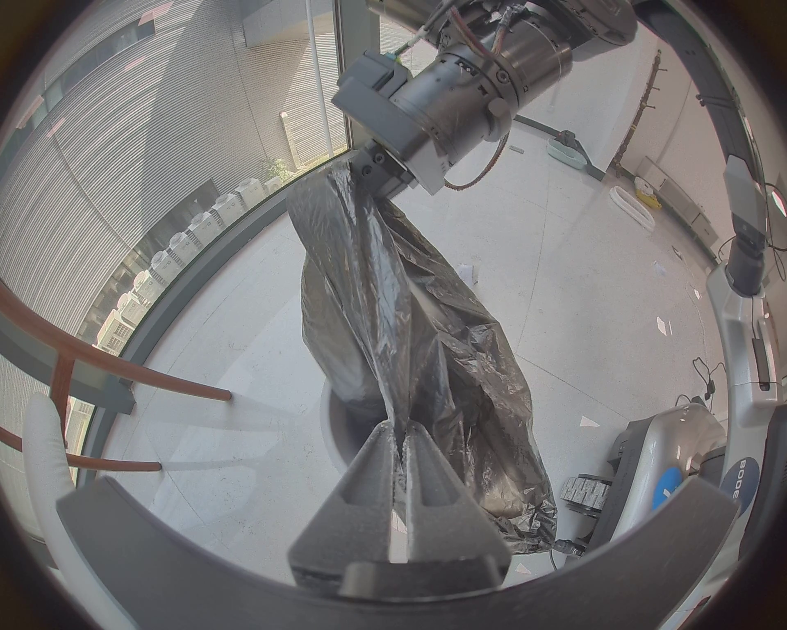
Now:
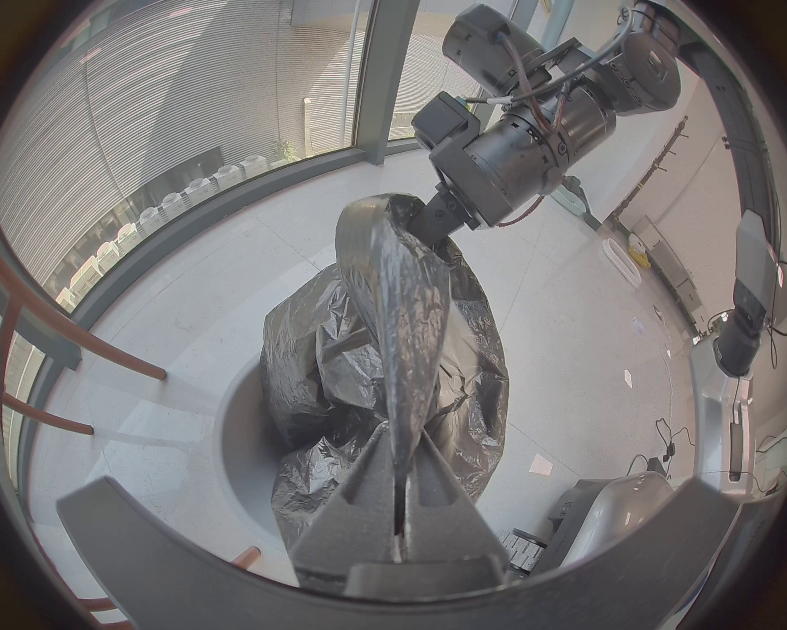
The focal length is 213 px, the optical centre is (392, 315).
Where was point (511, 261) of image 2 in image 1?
[527, 227]
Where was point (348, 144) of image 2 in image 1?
[343, 147]
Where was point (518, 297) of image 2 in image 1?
[541, 260]
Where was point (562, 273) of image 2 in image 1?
[576, 229]
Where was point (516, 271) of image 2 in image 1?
[533, 235]
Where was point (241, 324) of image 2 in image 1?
[293, 334]
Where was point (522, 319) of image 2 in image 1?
[549, 280]
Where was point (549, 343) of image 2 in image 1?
[578, 298]
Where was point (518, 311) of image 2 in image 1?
[544, 273]
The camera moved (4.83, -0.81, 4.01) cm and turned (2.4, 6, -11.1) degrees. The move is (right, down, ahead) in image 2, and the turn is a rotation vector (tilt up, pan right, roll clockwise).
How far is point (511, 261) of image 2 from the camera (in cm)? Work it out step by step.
Same point in image 1: (527, 227)
Lens distortion: too large to triangulate
Depth by eye ≈ 75.5 cm
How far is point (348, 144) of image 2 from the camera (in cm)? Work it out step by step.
Same point in image 1: (343, 147)
Lens distortion: too large to triangulate
Depth by eye ≈ 88.7 cm
